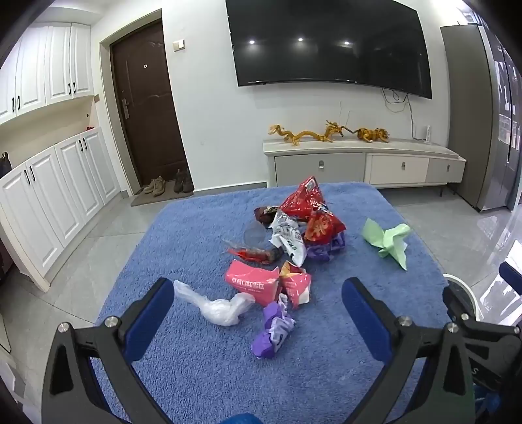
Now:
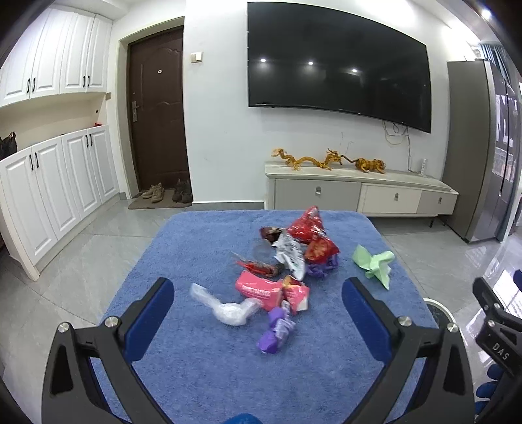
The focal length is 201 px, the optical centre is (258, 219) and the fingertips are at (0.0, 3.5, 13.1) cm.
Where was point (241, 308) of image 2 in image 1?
[230, 306]
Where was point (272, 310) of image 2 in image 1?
[268, 306]
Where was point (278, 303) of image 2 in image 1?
[275, 297]
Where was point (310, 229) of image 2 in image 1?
[307, 204]
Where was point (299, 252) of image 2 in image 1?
[297, 233]
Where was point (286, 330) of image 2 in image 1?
[283, 331]
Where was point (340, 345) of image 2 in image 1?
[352, 344]
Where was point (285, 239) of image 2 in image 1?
[281, 218]
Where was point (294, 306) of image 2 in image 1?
[295, 299]
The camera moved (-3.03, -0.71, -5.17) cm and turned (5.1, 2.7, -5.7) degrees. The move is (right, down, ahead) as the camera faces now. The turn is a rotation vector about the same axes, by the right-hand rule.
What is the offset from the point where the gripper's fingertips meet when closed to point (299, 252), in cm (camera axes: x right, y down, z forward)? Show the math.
In image 1: (297, 233)
Lens distortion: small
With the camera's turn undone = (297, 233) rotated by (-5.1, -2.7, 5.7) degrees = (285, 254)
Shift in x = 285 - 299 = -14 px
Pixels from centre = 285 - 258 = 27 px
Depth = (focal length * move right - pixels from centre * move ahead) / shift = (201 * (-3.03) - 27 * (-5.17)) / (-14) = (-609.03 - (-139.59)) / (-14) = -469.44 / (-14) = 33.5 cm
Right of the camera ~ 7.1 cm
Down from the camera ~ 5.6 cm
From the fingertips = (right, down, depth) - fingertips = (7.1, 5.6, 33.5) - (0.0, 3.5, 13.1) = (7.1, 2.1, 20.4) cm
Between the fingers? no
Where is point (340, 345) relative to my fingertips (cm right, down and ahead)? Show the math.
In image 1: (352, 344)
Lens distortion: large, but it mostly cancels out here
With the camera's turn undone = (352, 344) rotated by (-5.1, -2.7, 5.7) degrees = (332, 376)
Shift in y = 376 - 345 = 31 px
Pixels from centre = 376 - 219 = 157 px
Depth = (focal length * move down - pixels from centre * move ahead) / shift = (201 * (-0.71) - 157 * (-5.17)) / 31 = (-142.71 - (-811.69)) / 31 = 668.98 / 31 = 21.6 cm
Right of the camera ~ 11.2 cm
Down from the camera ~ 17.2 cm
From the fingertips = (right, down, depth) - fingertips = (11.2, 17.2, 21.6) - (0.0, 3.5, 13.1) = (11.2, 13.7, 8.5) cm
Between the fingers? no
